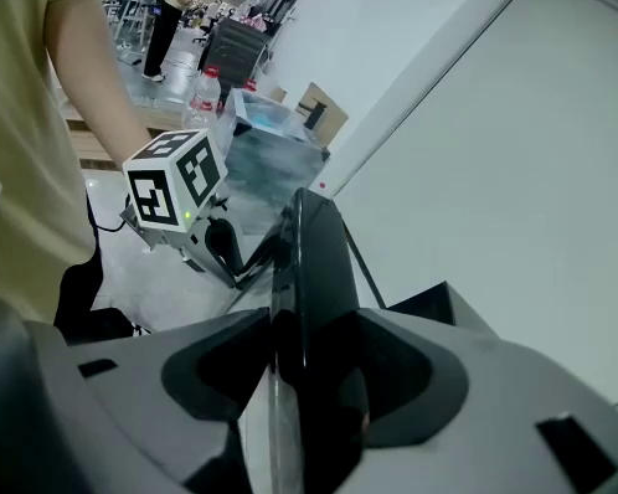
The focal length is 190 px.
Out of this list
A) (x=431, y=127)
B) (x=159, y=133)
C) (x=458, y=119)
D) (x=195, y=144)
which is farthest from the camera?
(x=159, y=133)

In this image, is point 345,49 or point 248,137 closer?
point 248,137

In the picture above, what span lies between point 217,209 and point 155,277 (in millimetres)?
1058

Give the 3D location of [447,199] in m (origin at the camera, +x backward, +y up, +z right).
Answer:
(-0.712, 0.201, 0.629)

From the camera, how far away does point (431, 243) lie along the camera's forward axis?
790 mm

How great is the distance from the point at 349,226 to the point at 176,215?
3.647ft

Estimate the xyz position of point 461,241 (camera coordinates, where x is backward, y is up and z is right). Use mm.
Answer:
(-682, 6, 660)

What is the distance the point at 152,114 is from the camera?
111.8 cm

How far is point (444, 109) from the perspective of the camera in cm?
64.0

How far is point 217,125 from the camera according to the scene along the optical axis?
1060 millimetres

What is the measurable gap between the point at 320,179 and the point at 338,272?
1.080 m

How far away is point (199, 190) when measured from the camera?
6.18 inches

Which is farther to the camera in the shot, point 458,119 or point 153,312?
point 153,312

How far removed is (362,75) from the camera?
75.6 cm

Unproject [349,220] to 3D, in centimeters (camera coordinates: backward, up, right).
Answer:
(-117.9, 17.0, 26.0)

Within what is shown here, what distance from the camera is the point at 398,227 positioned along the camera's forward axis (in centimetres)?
91.8

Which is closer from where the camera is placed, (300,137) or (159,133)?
(300,137)

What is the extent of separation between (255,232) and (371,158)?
0.966m

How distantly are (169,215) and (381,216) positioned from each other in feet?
3.326

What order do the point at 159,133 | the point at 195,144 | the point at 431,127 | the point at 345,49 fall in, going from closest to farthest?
the point at 195,144, the point at 431,127, the point at 345,49, the point at 159,133

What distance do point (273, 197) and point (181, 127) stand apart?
116.4 cm

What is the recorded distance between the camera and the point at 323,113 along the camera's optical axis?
3.153 feet

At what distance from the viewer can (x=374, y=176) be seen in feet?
3.316
